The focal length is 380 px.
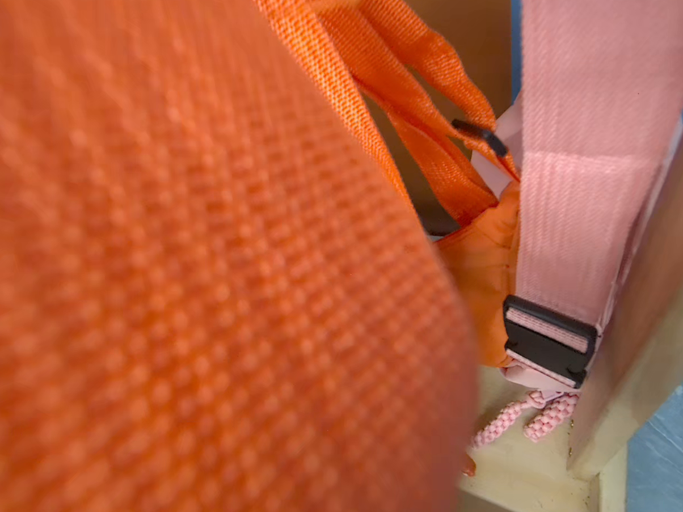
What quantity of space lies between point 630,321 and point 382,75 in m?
0.13

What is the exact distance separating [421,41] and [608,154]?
0.08 metres

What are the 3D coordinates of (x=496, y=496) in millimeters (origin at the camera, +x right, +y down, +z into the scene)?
(134, 198, 357)

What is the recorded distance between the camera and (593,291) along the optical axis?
0.583 ft

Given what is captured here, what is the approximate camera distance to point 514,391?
0.40 m

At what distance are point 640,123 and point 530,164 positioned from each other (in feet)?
0.12

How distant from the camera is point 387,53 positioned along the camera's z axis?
153 mm

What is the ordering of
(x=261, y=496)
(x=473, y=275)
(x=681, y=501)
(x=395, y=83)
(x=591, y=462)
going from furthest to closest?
(x=681, y=501) → (x=591, y=462) → (x=473, y=275) → (x=395, y=83) → (x=261, y=496)

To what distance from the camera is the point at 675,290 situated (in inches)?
4.77

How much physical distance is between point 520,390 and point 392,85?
336mm

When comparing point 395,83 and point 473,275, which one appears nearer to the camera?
point 395,83

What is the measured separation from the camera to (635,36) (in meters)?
0.10

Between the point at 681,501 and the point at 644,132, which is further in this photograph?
the point at 681,501

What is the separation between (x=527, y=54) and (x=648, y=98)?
32 mm

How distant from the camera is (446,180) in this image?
0.693ft

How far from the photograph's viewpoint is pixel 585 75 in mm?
109

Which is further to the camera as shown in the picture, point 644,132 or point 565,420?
point 565,420

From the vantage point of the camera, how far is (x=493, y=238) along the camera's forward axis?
20.5 centimetres

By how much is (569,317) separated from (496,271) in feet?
0.13

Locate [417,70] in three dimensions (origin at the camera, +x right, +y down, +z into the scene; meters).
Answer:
(0.032, -0.075, 0.165)

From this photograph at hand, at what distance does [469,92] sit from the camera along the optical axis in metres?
0.17

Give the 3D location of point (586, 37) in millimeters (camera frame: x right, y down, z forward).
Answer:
(62, -52, 101)

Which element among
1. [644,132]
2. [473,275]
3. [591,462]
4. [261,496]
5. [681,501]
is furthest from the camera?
[681,501]
